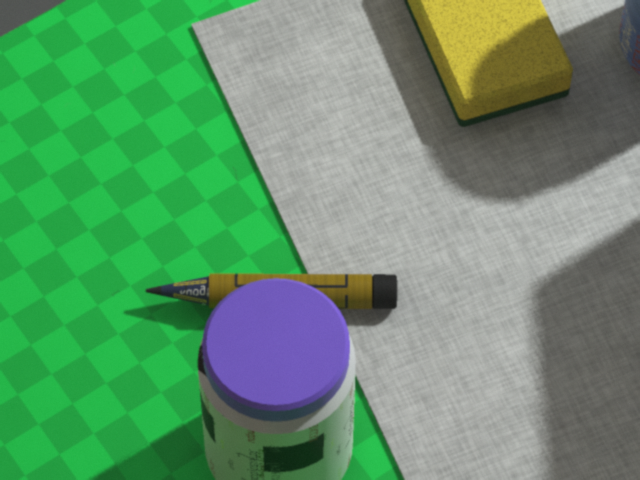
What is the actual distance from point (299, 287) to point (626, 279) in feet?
0.676

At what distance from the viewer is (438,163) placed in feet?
4.113

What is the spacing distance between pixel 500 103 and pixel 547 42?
1.58 inches

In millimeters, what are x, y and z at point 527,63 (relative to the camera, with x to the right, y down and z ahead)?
(106, -90, 1253)

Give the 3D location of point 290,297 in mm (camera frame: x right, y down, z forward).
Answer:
(-13, 25, 1091)

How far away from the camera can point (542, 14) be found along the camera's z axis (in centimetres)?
126.8

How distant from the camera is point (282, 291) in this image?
3.584 ft

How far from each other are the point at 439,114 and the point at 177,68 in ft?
0.456

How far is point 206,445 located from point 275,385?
9.3 cm

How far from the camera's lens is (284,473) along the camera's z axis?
1.119 m

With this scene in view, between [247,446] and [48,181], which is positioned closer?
[247,446]

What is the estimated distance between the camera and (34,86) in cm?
127.8

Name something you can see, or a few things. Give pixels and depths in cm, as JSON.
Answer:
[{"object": "jar", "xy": [277, 384], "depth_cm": 107.0}]

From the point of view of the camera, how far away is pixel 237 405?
1.072 meters

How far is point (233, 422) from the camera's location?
1083 millimetres

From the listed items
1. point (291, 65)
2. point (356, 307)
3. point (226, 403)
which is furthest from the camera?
point (291, 65)

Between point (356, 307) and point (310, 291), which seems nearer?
point (310, 291)

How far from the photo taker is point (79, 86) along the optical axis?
1278mm
